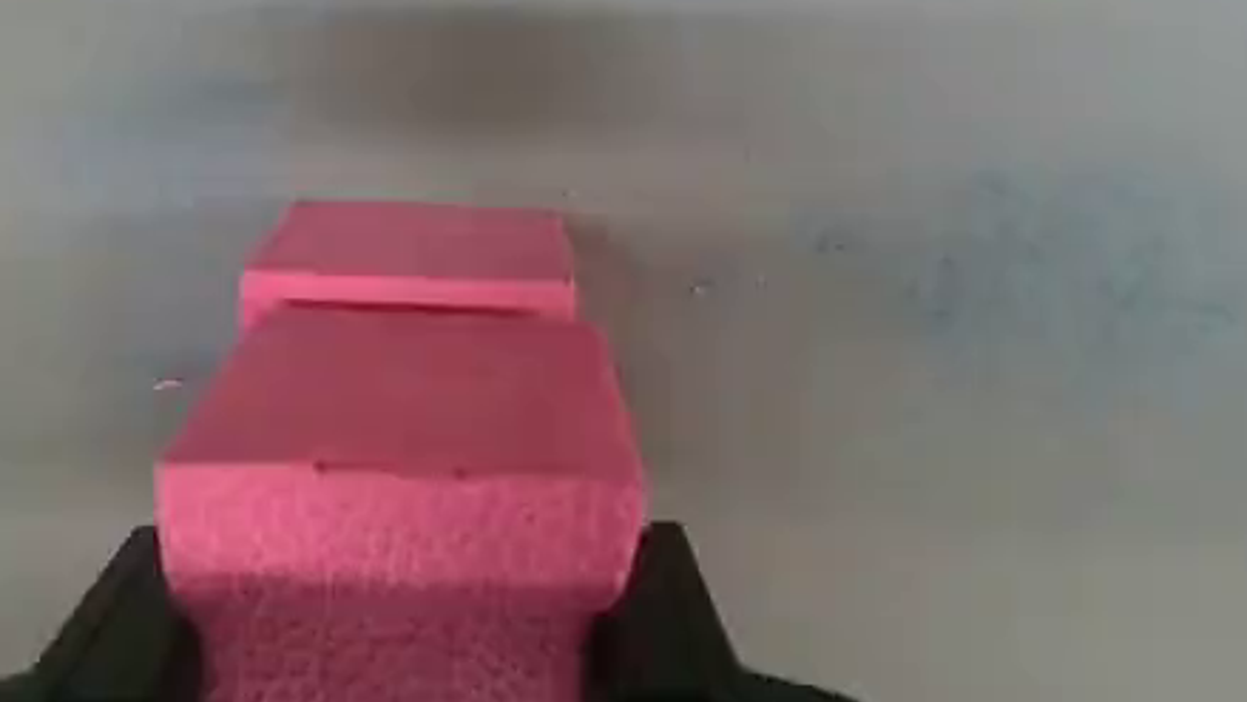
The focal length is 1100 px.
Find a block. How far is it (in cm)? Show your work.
Location: (336, 251)
Endpoints: (252, 266), (573, 255)
Size in the image = √((573 − 252)² + (266 − 255)²) = 321 px
Physical size ≈ 6.3 cm
Depth = focal length × physical size ÷ size in the image = 1100 × 6.3 ÷ 321 = 21.6 cm
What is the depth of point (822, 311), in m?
0.260
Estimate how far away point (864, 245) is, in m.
0.256
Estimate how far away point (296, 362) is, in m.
0.163
